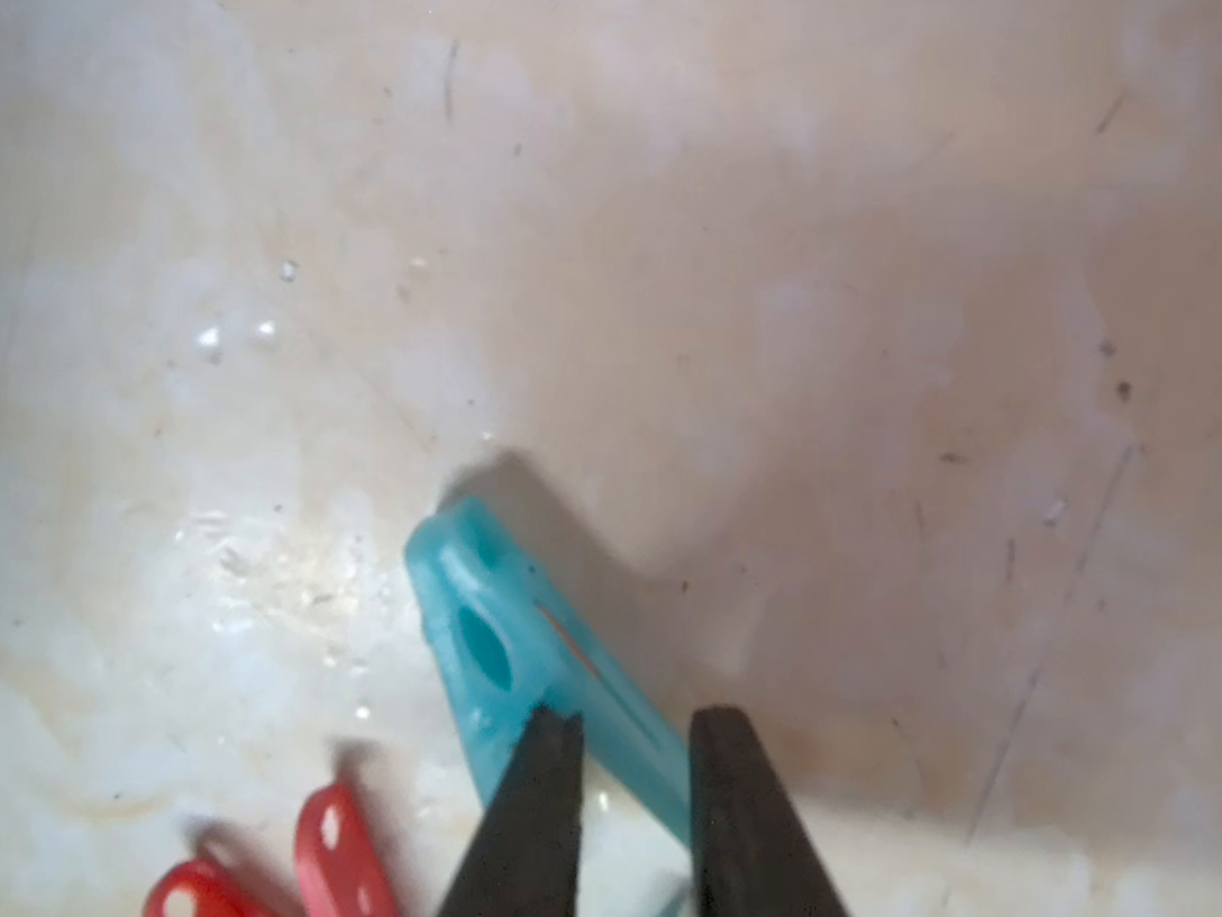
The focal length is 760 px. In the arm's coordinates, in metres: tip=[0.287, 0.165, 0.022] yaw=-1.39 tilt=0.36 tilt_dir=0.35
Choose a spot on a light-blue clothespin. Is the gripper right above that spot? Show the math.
Light-blue clothespin: pixel (520, 655)
Going straight down, the gripper lands at: (661, 752)
Offset right in the image ≈ -0.019 m
Offset up in the image ≈ 0.015 m
Image right, in the arm's axes = (cos(yaw), sin(yaw)) = (cos(-1.39), sin(-1.39)) = (0.180, -0.984)
Image up, in the arm's axes = (-sin(yaw), cos(yaw)) = (0.984, 0.180)
Move = offset right · image right + offset up · image up = -0.019 · (0.180, -0.984) + 0.015 · (0.984, 0.180) = (0.011, 0.021) m
New position = tip + move = (0.287, 0.165) + (0.011, 0.021) = (0.298, 0.186) m
Length of the move = √(0.011² + 0.021²) = 0.024 m
Lined up (within 0.02 m)? 0.024 ≥ 0.02, so no
